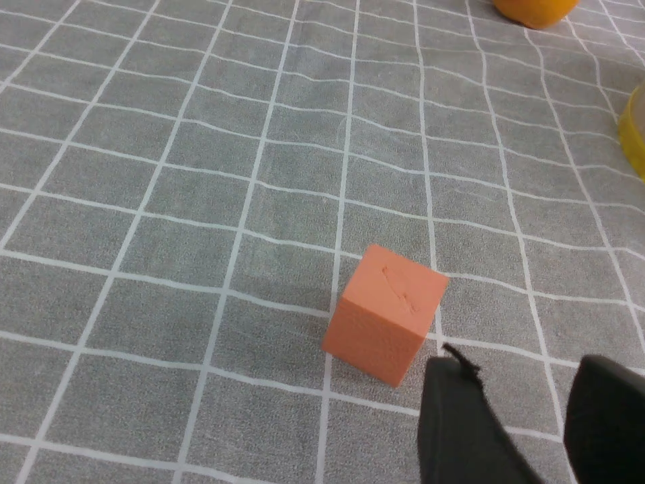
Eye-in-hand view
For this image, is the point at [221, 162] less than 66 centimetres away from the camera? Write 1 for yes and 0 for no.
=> 1
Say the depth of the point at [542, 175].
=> 37.8 centimetres
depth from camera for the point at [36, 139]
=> 29.5 centimetres
